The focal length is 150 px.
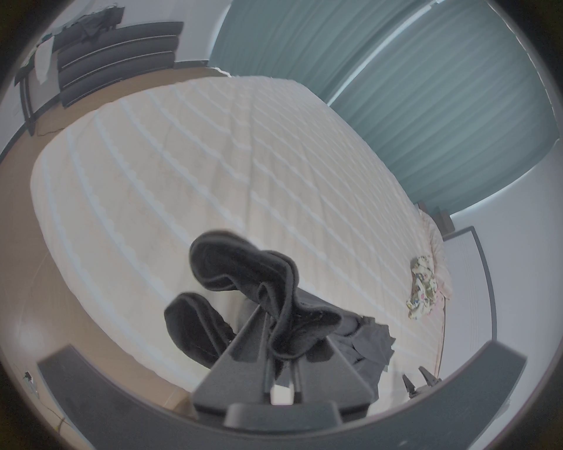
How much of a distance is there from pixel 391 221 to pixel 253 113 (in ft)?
2.375

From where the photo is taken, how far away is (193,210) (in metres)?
0.225

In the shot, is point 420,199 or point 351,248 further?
point 420,199

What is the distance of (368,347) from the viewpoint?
267 millimetres

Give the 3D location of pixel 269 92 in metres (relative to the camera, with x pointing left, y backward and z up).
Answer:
(0.055, -0.548, 0.600)

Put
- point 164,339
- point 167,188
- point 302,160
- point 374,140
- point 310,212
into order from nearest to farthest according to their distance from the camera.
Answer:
point 164,339 → point 167,188 → point 310,212 → point 302,160 → point 374,140

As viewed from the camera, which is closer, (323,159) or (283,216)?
(283,216)

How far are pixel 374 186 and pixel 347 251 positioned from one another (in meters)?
0.479

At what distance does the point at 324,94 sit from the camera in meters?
1.108

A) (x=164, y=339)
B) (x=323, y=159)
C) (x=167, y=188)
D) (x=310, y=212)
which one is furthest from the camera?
(x=323, y=159)

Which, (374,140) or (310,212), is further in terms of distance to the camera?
(374,140)

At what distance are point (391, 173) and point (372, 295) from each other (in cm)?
106.9

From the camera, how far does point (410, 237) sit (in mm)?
707

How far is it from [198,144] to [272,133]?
0.745 ft

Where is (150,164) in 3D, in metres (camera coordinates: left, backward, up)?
(0.235, -0.210, 0.109)

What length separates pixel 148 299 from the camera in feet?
0.483

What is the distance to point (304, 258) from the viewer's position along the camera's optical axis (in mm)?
295

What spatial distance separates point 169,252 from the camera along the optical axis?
0.184 meters

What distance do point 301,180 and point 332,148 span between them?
331 mm

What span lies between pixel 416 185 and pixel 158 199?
1.979 metres

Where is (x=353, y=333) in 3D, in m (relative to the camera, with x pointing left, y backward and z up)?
(-0.158, -0.270, -0.238)

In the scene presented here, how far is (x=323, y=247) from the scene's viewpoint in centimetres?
33.2

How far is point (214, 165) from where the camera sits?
0.893 feet
